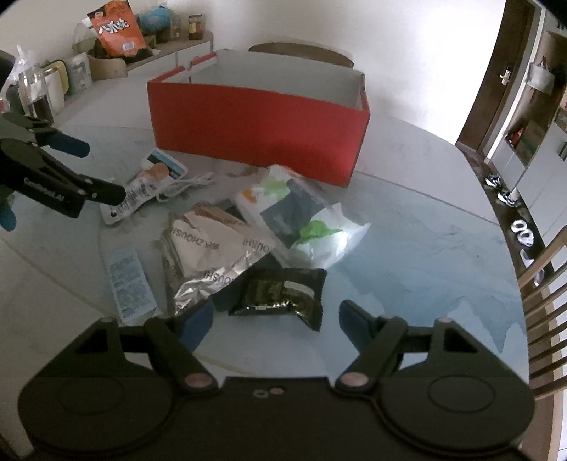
farthest of pixel (x=181, y=352) and pixel (x=293, y=368): Pixel (x=293, y=368).
pixel (x=479, y=203) distance from viewpoint: 0.355 m.
depth order pixel (x=478, y=149) vs pixel (x=190, y=110) - farther: Pixel (x=478, y=149).
pixel (x=478, y=149) distance from pixel (x=145, y=211): 3.245 m.
shallower of pixel (x=428, y=57) and pixel (x=145, y=211): Pixel (x=145, y=211).
distance pixel (x=293, y=368) to pixel (x=190, y=110): 0.301 m.
